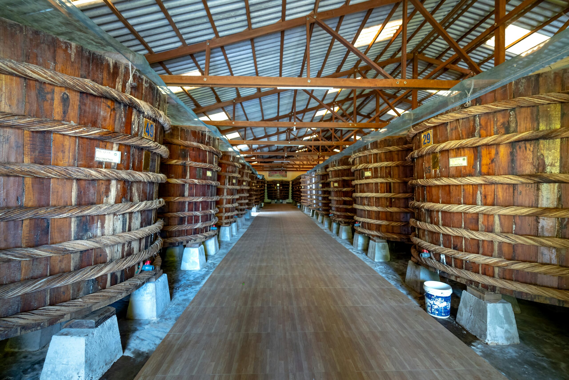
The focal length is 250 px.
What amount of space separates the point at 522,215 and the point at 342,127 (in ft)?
36.6

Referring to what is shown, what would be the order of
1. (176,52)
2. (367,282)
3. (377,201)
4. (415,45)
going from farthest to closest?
(415,45)
(176,52)
(377,201)
(367,282)

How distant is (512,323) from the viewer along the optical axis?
2.65 meters

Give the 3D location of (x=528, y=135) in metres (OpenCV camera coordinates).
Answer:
(2.45, -0.54, 2.49)

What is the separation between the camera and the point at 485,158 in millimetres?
2820

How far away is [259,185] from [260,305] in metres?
18.7

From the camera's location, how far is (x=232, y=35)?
707 centimetres

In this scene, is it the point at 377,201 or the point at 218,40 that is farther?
the point at 218,40

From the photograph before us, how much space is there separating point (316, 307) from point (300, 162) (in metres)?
28.7

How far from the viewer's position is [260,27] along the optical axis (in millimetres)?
7090

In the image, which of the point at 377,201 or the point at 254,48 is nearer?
the point at 377,201

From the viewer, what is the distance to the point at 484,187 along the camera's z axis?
9.29 feet

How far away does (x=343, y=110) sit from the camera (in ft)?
51.3

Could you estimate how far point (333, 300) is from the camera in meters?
3.61

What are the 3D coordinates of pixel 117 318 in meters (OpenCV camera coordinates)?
(-2.01, 1.55, 2.98)

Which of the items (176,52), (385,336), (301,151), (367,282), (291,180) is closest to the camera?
(385,336)

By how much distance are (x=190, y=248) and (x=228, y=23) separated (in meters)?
5.91

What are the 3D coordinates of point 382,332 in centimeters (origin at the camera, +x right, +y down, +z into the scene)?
(110, 160, 279)

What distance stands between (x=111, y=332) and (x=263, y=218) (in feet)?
40.8

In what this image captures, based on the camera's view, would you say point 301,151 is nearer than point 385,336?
No

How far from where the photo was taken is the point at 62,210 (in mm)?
2008

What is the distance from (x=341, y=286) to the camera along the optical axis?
13.7 feet

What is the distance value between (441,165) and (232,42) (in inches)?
258
